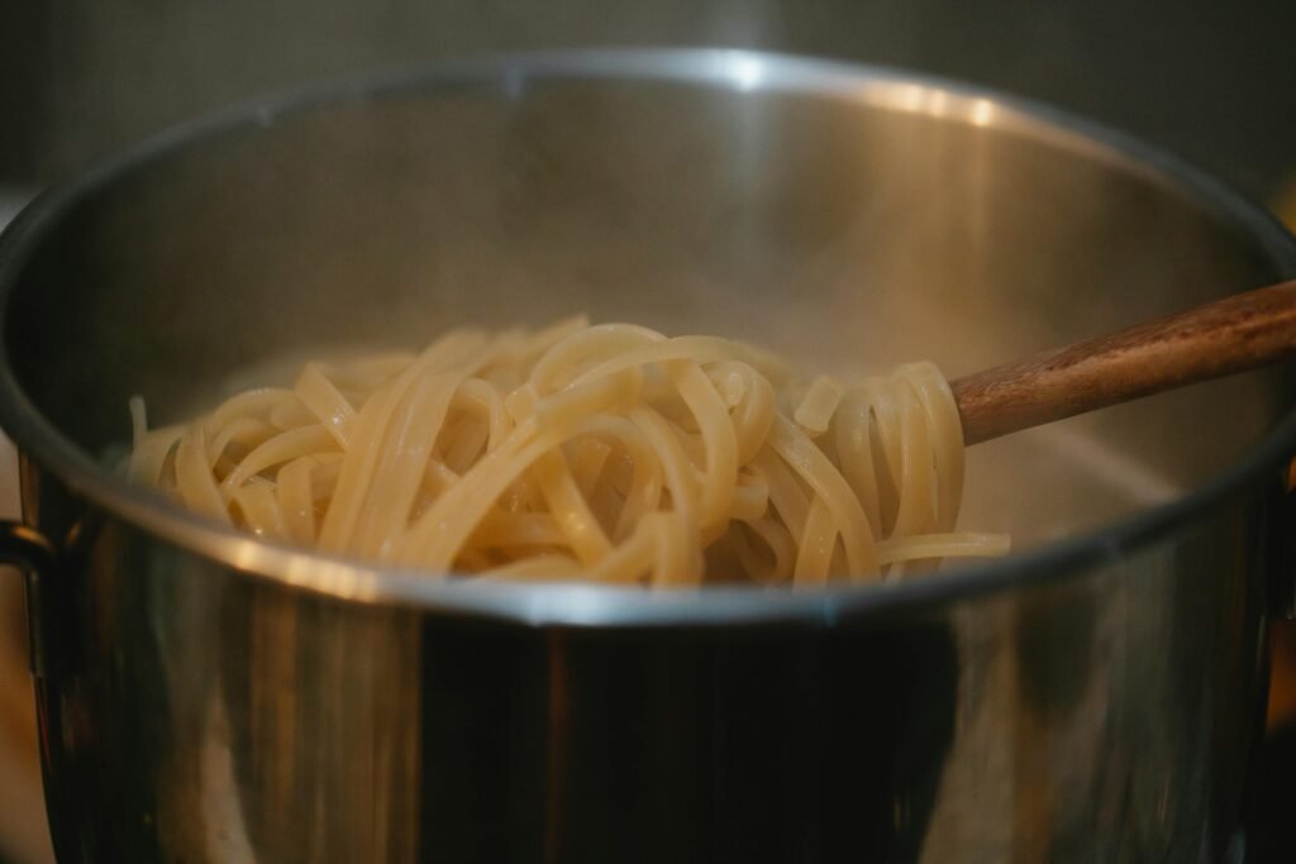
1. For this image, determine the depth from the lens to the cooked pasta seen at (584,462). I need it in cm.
36.6
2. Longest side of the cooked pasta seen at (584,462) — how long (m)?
0.140
